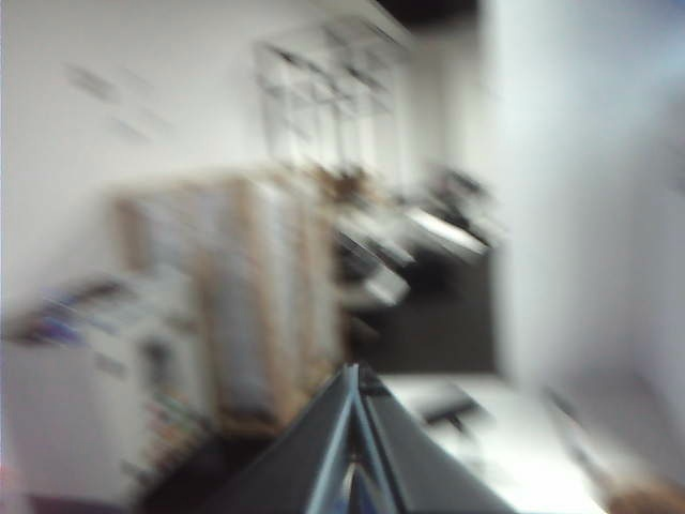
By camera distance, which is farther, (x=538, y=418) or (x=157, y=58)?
(x=157, y=58)

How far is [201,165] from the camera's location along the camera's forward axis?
2.646 m

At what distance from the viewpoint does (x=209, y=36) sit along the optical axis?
2782mm

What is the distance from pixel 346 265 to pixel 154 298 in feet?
4.879

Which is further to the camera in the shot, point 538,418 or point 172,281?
point 172,281

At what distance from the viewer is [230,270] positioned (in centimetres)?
194.9

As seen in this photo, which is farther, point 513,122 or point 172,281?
point 172,281

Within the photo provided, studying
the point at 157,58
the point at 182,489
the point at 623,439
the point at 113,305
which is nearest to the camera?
the point at 623,439

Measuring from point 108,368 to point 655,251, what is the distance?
141.1 cm

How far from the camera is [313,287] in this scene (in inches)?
92.54

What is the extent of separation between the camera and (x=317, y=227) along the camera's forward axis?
241.1 centimetres

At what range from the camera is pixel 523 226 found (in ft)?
2.067

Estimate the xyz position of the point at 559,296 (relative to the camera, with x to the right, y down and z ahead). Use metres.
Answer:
(0.271, 0.049, 0.638)

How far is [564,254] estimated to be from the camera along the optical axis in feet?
2.046

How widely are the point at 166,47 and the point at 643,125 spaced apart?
245.8 cm

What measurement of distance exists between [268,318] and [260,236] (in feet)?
1.107

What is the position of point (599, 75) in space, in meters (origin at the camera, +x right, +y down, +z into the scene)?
(0.277, -0.204, 0.545)

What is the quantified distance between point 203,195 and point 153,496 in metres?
1.134

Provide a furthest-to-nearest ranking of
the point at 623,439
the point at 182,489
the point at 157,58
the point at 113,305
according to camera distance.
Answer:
1. the point at 157,58
2. the point at 182,489
3. the point at 113,305
4. the point at 623,439

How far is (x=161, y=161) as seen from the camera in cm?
236.5

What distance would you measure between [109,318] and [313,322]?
105.0 centimetres

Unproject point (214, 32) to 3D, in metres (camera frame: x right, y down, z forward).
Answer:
(-0.795, -1.311, 2.835)

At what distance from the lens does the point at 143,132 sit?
89.62 inches
